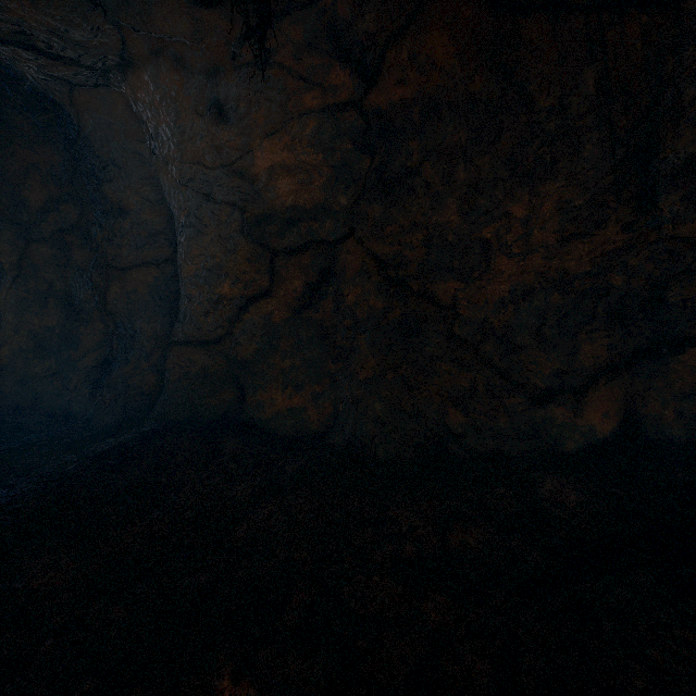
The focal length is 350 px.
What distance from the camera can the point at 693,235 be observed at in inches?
131

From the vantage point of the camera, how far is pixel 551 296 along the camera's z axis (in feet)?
13.1

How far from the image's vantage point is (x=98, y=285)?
5.57m

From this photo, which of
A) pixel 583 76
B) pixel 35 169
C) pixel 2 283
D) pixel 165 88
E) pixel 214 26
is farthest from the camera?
pixel 2 283

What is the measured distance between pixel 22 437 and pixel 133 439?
8.34 feet

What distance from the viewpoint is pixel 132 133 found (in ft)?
16.1

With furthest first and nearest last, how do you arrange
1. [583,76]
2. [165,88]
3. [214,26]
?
[165,88] > [214,26] > [583,76]

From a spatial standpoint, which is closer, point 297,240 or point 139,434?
point 139,434

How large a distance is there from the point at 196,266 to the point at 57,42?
8.70 feet

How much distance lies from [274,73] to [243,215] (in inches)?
64.6

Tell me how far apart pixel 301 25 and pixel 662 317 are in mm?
4942

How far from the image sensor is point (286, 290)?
4.69 metres

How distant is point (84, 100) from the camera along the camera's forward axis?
4660mm

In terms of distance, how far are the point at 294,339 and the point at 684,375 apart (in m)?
4.45

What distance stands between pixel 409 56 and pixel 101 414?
5.85 m

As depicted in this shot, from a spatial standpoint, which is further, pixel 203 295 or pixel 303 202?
pixel 203 295

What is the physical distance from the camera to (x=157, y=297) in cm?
544

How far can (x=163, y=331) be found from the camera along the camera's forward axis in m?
5.33

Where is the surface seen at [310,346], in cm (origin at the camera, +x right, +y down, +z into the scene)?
(-50, -2, 466)

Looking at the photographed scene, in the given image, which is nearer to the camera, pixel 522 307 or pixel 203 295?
pixel 522 307

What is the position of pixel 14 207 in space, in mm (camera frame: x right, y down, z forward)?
(-5721, -2417, 5973)

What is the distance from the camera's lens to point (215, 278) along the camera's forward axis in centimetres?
491

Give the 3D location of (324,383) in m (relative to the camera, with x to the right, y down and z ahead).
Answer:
(-0.30, 0.46, 4.49)
